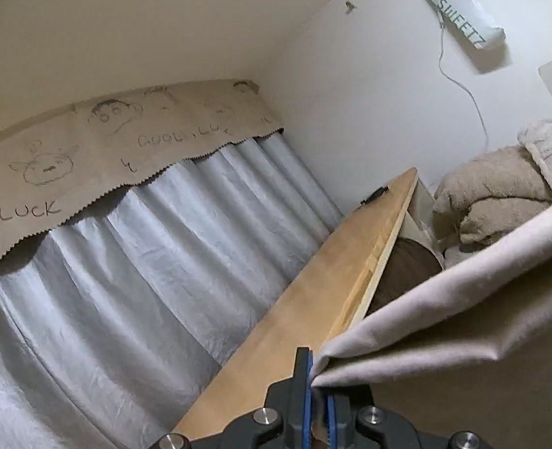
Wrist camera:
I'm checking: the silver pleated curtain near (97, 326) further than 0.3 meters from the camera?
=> Yes
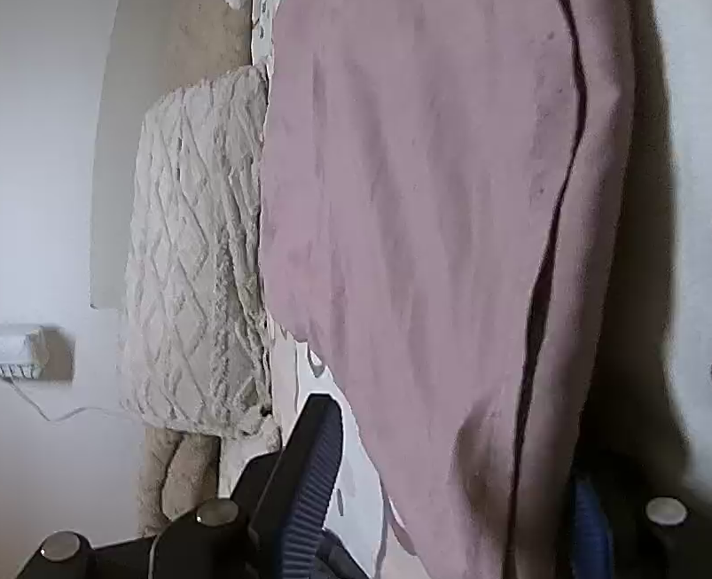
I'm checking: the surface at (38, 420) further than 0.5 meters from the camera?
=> Yes
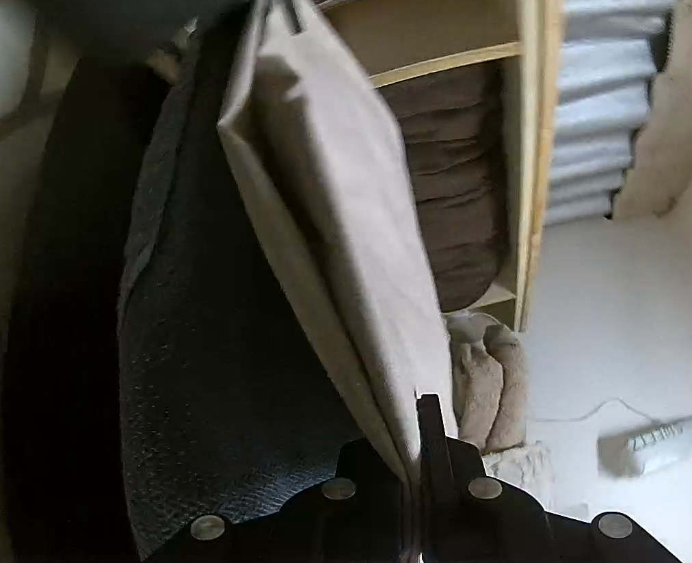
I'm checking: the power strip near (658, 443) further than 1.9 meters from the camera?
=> No
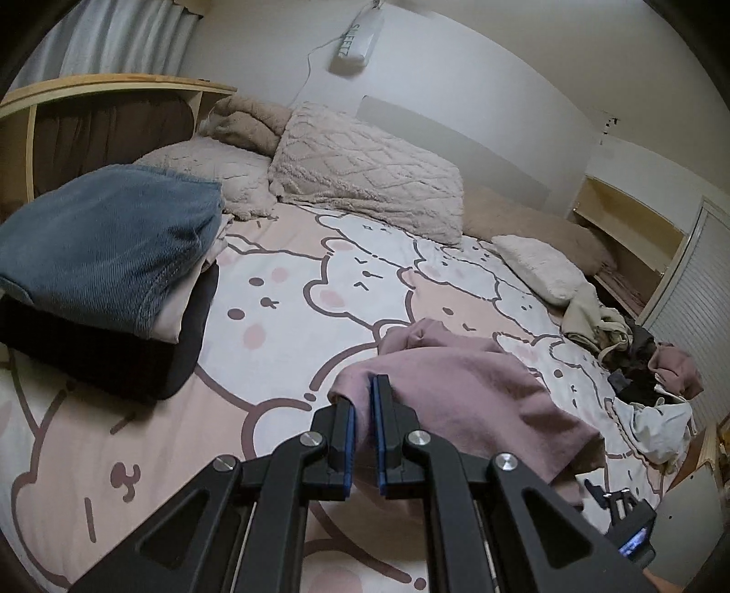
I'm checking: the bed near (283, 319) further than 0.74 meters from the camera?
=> No
